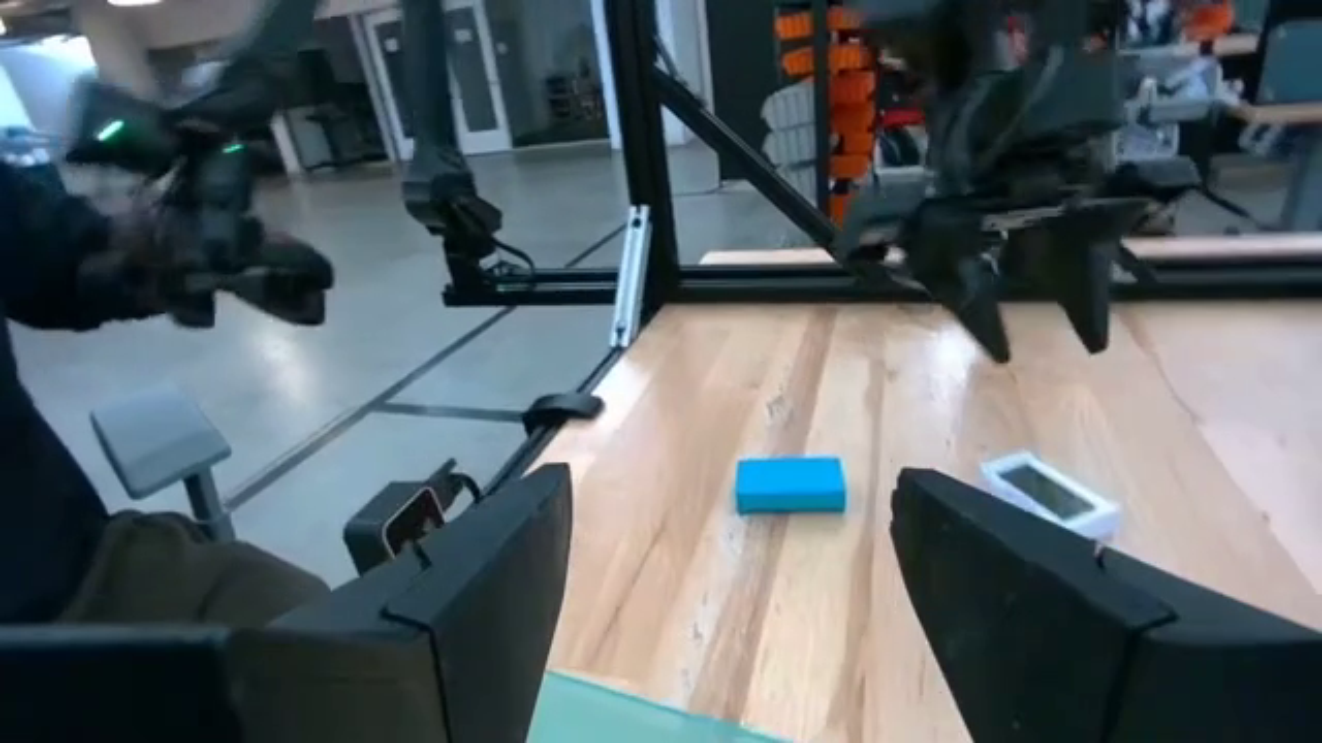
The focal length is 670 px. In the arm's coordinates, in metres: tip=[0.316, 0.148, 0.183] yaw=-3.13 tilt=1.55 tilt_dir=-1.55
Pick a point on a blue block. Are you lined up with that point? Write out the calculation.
Blue block: pixel (792, 483)
Spot straight below the gripper: below the image
Gap right in the image: about 0.040 m
Gap up in the image: about 0.237 m
Image right, in the arm's axes = (cos(yaw), sin(yaw)) = (cos(-3.13), sin(-3.13)) = (-1.000, -0.012)
Image up, in the arm's axes = (-sin(yaw), cos(yaw)) = (0.012, -1.000)
Move = gap right * image right + gap up * image up = 0.040 * (-1.000, -0.012) + 0.237 * (0.012, -1.000) = (-0.037, -0.237) m
New position = tip + move = (0.316, 0.148) + (-0.037, -0.237) = (0.279, -0.089) m
Distance to move = sqrt((-0.037)^2 + (-0.237)^2) = 0.240 m
Lined up (within 0.02 m)? 0.240 >= 0.02, so no
